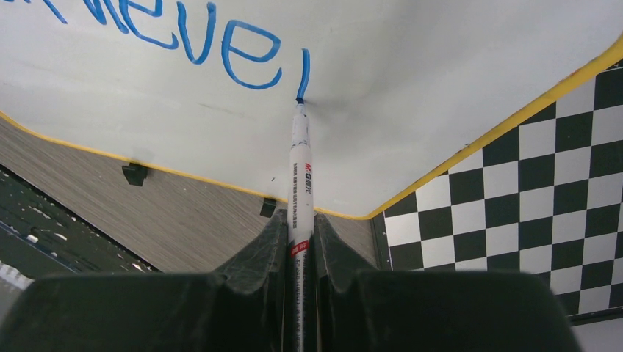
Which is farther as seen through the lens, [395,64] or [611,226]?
[611,226]

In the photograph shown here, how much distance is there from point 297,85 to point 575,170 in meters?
0.33

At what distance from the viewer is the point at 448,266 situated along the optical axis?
1.178 ft

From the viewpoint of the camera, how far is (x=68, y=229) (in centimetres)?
36.5

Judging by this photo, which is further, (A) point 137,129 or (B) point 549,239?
(B) point 549,239

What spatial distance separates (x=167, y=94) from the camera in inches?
7.37

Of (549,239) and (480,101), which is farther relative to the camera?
(549,239)

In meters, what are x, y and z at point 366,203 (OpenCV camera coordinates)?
(0.053, 0.021, 0.283)

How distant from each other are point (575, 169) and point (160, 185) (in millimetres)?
440

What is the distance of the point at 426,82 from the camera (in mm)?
132

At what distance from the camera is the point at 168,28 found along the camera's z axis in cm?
13.6

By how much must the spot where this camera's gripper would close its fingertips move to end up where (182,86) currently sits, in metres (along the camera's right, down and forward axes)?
(-0.067, -0.070, 0.027)

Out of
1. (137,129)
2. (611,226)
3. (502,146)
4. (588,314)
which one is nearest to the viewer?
(137,129)

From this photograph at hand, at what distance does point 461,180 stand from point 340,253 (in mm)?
278

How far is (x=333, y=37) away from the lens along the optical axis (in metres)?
0.12

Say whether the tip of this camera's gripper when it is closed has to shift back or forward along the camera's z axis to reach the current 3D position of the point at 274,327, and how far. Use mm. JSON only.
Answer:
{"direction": "back", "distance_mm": 74}

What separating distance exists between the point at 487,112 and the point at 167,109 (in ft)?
0.60

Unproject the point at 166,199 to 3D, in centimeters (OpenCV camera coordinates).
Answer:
(-15.8, 2.1, 35.5)

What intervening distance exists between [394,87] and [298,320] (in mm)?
103

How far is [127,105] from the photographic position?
0.21 metres

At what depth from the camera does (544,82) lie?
0.386 feet

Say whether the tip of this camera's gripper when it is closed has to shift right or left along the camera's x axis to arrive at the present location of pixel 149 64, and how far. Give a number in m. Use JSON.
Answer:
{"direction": "left", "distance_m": 0.079}

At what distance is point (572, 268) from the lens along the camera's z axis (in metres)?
0.36

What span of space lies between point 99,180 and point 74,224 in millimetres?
66

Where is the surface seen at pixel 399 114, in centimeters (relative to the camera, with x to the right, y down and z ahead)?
(4.5, -3.2, 15.7)

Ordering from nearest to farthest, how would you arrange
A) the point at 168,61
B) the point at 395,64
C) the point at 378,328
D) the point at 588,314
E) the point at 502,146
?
the point at 378,328 → the point at 395,64 → the point at 168,61 → the point at 502,146 → the point at 588,314

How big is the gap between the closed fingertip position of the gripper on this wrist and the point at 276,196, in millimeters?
175
